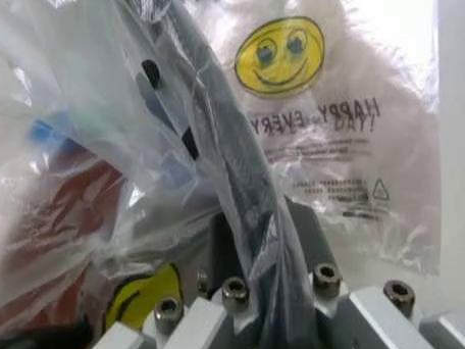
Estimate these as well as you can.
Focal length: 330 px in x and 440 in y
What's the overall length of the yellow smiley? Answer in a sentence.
A ruler laid along the yellow smiley would read about 10.1 centimetres.
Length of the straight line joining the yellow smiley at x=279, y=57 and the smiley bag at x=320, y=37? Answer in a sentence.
Going straight from the yellow smiley at x=279, y=57 to the smiley bag at x=320, y=37 covers 5.0 centimetres.
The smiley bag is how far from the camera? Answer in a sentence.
The distance between the camera and the smiley bag comes out to 34.7 centimetres.
